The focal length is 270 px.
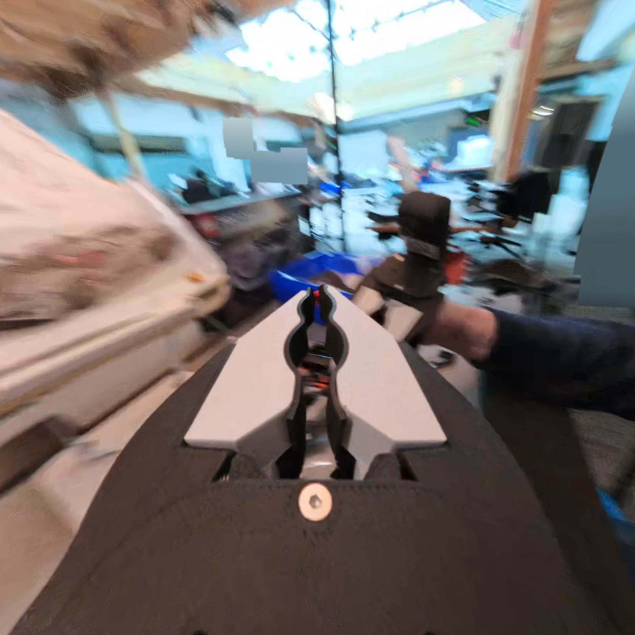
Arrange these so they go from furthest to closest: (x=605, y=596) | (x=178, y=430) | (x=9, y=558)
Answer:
(x=9, y=558), (x=605, y=596), (x=178, y=430)

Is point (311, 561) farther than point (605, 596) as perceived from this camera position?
No

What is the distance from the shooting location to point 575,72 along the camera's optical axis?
14.484ft

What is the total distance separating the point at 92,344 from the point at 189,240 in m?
0.18

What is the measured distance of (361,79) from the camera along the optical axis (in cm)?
492.9

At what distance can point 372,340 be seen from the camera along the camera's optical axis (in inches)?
3.74

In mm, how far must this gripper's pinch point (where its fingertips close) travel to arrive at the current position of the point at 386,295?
159

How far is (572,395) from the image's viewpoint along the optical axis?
0.31 m

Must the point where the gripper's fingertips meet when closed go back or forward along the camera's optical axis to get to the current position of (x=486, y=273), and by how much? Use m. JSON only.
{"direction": "forward", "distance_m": 0.394}

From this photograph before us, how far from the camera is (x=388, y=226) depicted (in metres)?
1.72

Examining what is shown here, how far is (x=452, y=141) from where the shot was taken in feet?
16.20

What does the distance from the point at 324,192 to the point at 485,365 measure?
360.0 cm

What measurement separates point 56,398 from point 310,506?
0.64 meters

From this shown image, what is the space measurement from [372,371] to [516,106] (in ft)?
14.11

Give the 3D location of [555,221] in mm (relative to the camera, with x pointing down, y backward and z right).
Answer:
(-1268, -3528, 3155)

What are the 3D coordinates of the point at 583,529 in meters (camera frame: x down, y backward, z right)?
(0.178, -0.224, 0.224)

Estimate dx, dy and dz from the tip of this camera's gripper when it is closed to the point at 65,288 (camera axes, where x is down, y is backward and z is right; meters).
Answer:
(-0.014, -0.121, -0.258)

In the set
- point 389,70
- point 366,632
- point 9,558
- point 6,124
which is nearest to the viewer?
point 366,632

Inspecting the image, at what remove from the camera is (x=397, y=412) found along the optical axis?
7.0 cm

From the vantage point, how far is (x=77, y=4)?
12.584ft

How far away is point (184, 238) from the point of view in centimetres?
37.0

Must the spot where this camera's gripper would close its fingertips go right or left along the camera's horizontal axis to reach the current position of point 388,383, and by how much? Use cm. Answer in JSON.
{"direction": "right", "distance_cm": 2.1}

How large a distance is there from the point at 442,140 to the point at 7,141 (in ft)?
20.42

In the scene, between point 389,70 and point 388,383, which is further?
point 389,70

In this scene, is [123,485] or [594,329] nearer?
[123,485]

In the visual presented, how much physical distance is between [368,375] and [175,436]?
0.176ft

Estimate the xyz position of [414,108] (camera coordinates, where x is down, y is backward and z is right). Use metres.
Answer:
(-3.850, -4.911, 1.783)
